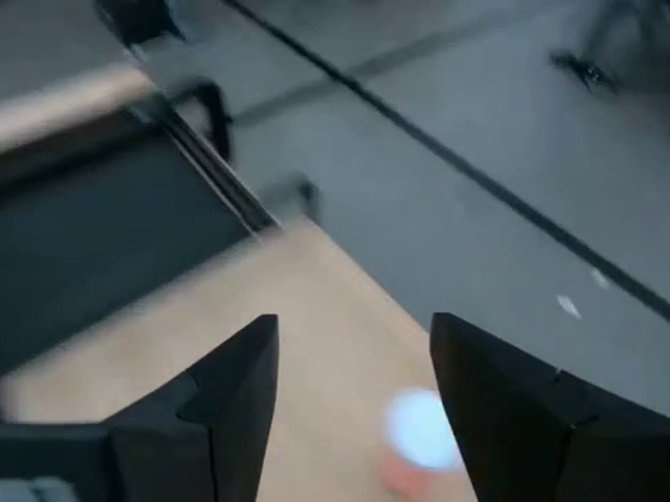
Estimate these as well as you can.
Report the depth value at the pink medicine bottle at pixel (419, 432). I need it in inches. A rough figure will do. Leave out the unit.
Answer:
6
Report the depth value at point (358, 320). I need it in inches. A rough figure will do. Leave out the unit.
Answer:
10
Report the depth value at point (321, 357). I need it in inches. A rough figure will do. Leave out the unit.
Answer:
9
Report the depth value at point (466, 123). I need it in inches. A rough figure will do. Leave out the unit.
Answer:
81
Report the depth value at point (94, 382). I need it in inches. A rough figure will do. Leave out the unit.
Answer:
9
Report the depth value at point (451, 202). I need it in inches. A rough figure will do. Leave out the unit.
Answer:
69
